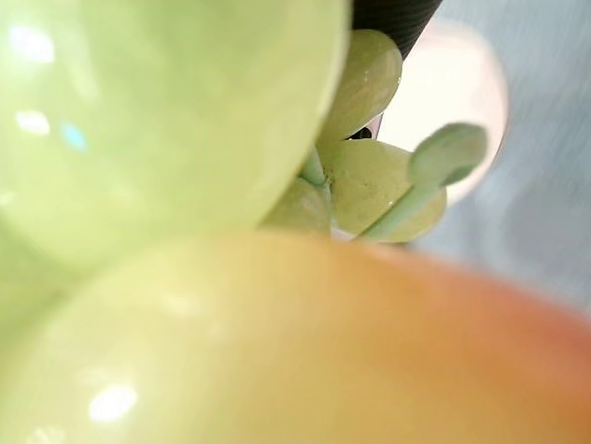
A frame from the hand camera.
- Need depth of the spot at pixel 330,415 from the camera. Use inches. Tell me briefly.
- About 1.4 inches.
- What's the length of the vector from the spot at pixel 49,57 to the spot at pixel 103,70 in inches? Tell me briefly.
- Somewhere around 0.5 inches.
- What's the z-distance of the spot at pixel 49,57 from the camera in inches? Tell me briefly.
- About 2.5 inches.
